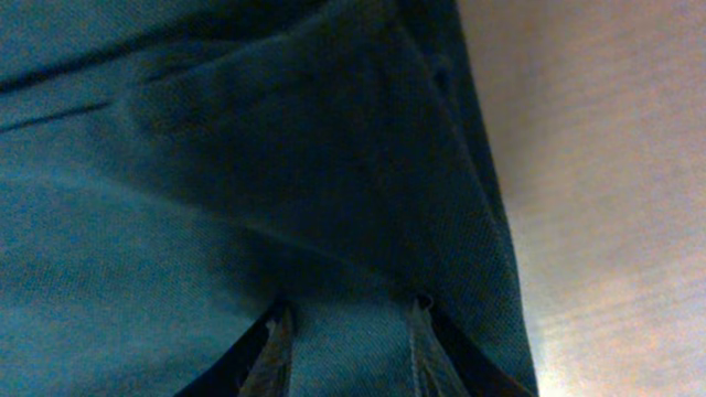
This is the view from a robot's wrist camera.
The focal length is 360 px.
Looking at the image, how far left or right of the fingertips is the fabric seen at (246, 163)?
Roughly 24 millimeters to the left for the fabric seen at (246, 163).
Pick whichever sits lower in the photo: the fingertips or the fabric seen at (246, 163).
In the photo, the fingertips appear lower than the fabric seen at (246, 163).
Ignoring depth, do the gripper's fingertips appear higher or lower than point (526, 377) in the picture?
In the picture, the gripper's fingertips appear higher than point (526, 377).
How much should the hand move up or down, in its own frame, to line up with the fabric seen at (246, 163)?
The TCP, moving up or down in the end effector's frame to center on the fabric seen at (246, 163), needs to go 43 millimeters up.
